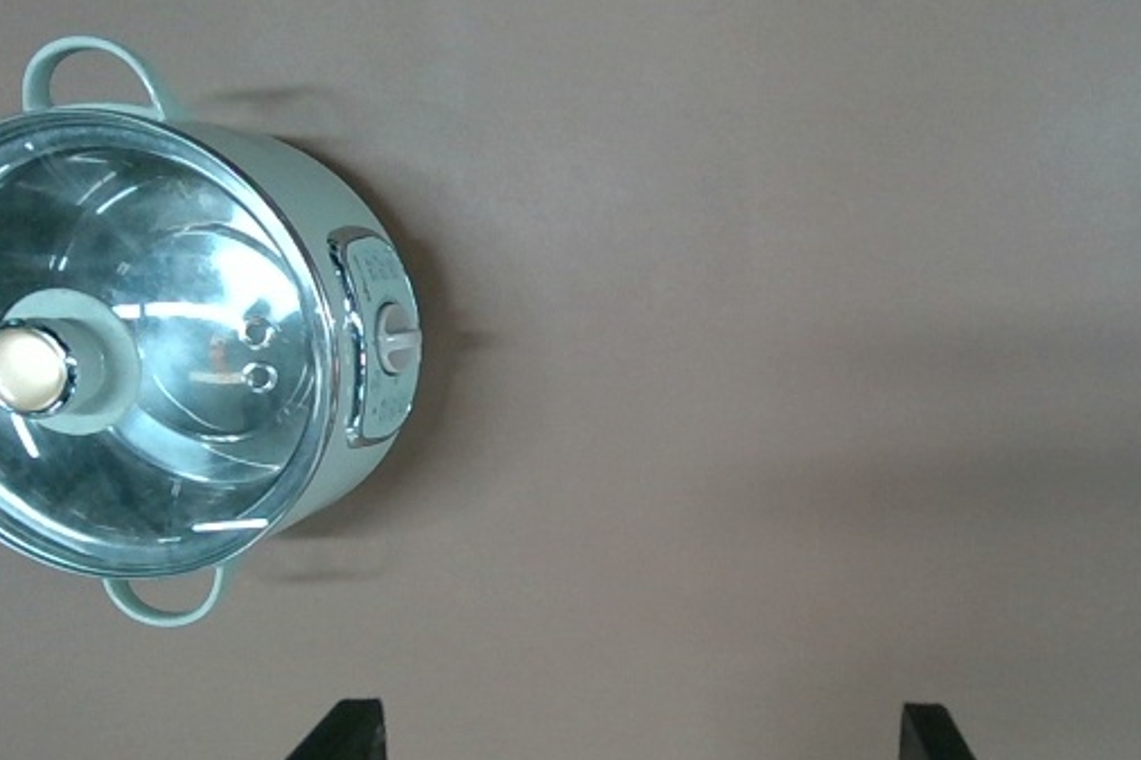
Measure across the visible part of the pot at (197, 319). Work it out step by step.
Actual span ≈ 26.3 cm
Edges: (25, 552), (269, 139)
Span in the image = √((269 - 25)² + (552 - 139)²) = 480 px
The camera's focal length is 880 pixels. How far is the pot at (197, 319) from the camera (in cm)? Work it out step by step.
Distance = focal length × actual span / span in the image = 880 × 26.3 / 480 = 48.2 cm
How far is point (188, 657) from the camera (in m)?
0.625
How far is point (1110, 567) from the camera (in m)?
0.588
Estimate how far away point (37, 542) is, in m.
0.475
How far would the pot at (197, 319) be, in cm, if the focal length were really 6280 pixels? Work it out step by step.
Distance = focal length × actual span / span in the image = 6280 × 26.3 / 480 = 344.1 cm
